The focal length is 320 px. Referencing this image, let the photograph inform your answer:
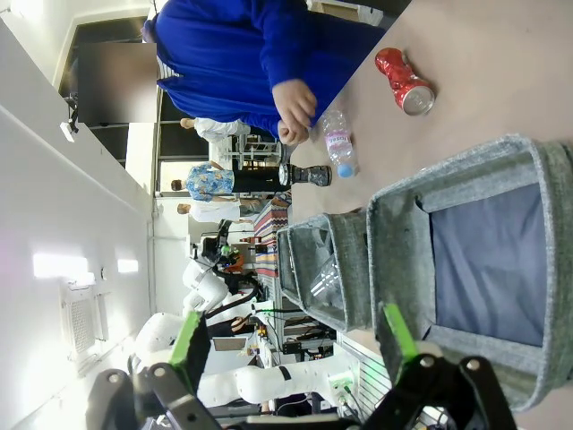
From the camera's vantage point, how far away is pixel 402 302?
0.439 m

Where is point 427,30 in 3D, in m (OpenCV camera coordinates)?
(0.207, -0.280, 0.384)

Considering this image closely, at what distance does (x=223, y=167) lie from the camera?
422.7 centimetres

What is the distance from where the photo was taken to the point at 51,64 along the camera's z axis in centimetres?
304.3

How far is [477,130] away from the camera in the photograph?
325 millimetres

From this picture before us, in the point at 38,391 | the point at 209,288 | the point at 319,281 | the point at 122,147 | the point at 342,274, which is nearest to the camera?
the point at 342,274

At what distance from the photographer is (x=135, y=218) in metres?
4.495

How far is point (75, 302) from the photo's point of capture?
2.491 meters

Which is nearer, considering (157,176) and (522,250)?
(522,250)

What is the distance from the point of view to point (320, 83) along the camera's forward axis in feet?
2.702

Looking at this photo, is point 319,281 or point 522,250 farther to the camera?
point 319,281

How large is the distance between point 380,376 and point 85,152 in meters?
3.289

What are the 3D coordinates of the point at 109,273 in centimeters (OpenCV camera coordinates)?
(-211.9, 62.9, 341.3)

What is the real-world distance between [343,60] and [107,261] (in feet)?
11.717

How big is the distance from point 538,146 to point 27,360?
2.656m

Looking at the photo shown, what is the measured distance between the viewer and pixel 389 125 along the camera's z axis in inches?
20.87

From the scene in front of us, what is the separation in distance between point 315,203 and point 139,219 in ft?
14.408

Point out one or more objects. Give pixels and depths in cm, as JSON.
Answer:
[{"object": "red can", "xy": [406, 81], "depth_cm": 40.4}]
